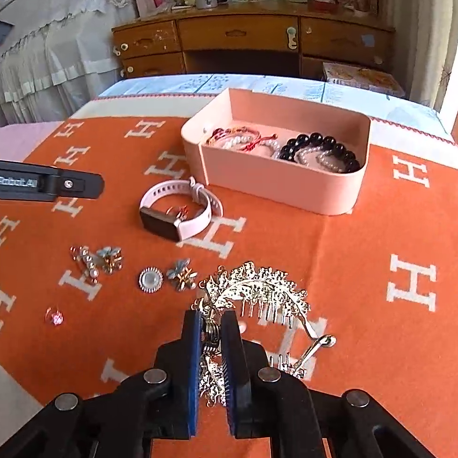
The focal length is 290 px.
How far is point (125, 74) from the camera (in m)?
1.185
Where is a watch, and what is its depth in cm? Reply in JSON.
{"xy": [175, 227], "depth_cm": 22.5}
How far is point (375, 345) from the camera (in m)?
0.162
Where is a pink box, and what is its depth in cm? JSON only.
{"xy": [318, 191], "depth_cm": 21.7}
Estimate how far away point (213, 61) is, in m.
1.049
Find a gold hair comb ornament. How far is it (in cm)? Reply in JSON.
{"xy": [264, 288], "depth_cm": 13.8}
